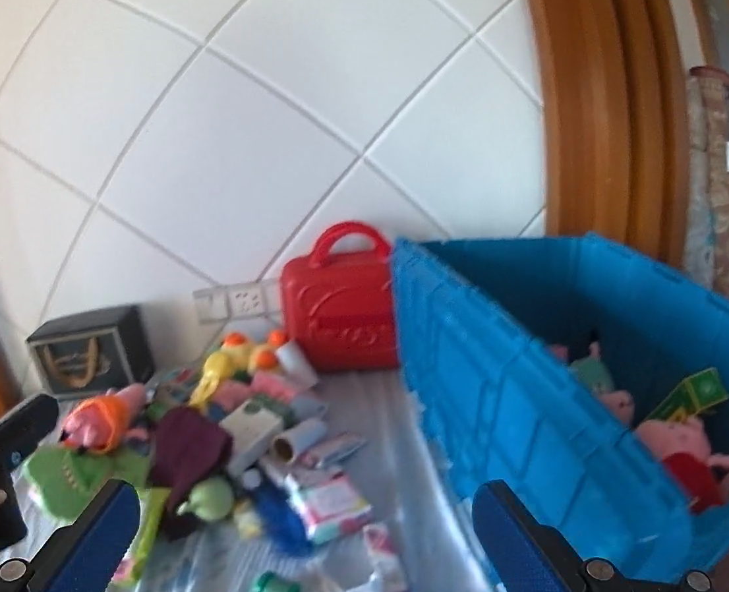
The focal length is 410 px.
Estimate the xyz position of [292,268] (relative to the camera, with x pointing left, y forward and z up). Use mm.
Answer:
(137, 775, 54)

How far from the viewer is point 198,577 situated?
0.38 m

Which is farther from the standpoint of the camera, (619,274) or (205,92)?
(205,92)

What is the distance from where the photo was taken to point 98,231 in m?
0.77

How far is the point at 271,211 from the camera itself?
844mm

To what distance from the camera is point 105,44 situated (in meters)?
0.63

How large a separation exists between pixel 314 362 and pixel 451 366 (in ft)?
1.44

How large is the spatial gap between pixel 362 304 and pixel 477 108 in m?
0.54

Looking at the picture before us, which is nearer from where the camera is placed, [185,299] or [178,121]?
[178,121]

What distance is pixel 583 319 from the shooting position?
70.2cm

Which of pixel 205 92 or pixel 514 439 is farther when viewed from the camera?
pixel 205 92

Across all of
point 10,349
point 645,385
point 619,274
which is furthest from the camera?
point 10,349

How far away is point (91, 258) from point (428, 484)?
845 millimetres

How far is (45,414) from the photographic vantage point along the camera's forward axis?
0.13m

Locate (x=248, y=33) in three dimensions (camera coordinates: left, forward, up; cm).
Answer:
(21.4, 70.2, 56.6)

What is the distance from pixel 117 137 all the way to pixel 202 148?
195 mm

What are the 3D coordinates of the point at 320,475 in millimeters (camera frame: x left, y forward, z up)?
(58, 521, -248)

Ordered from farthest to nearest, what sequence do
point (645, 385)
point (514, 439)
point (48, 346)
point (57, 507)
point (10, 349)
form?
point (10, 349), point (48, 346), point (645, 385), point (57, 507), point (514, 439)

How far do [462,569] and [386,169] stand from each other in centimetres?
76.0

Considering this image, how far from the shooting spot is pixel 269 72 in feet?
2.44

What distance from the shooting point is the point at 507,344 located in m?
0.32

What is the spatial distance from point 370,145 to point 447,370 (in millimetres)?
579

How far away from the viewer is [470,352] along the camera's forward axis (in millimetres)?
364
